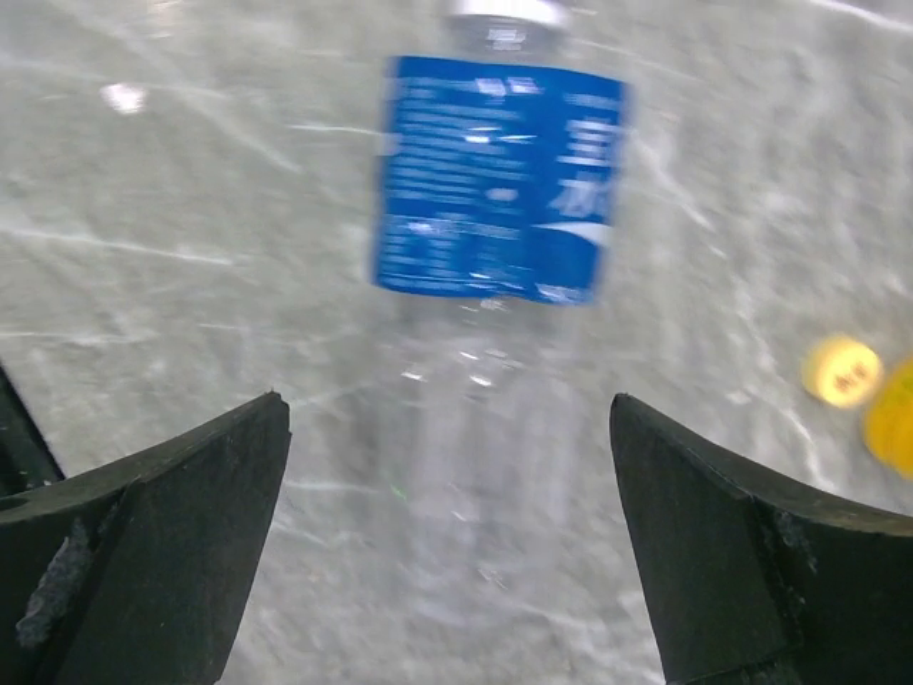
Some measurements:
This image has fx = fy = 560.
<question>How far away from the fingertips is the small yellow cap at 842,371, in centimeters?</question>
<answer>19.8 centimeters</answer>
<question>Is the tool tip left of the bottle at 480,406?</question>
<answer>Yep</answer>
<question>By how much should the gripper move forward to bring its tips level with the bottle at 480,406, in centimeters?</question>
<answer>4.6 centimeters</answer>
